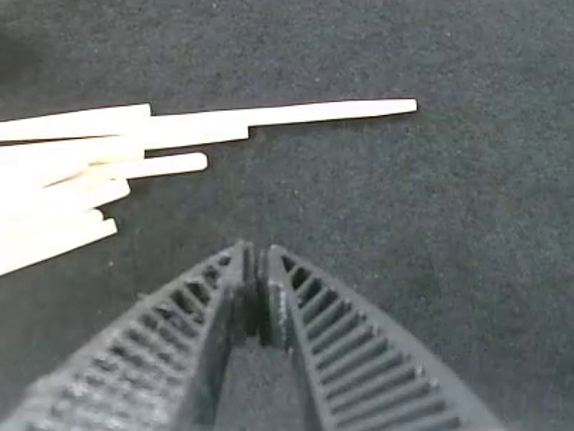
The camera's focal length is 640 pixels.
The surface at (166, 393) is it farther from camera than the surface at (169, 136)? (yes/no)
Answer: no
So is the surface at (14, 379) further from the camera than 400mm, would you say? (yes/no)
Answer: no
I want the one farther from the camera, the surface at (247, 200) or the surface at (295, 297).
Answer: The surface at (247, 200) is the more distant one.
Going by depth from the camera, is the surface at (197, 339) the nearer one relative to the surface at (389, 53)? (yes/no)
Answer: yes
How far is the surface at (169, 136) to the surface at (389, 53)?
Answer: Straight line: 81mm.
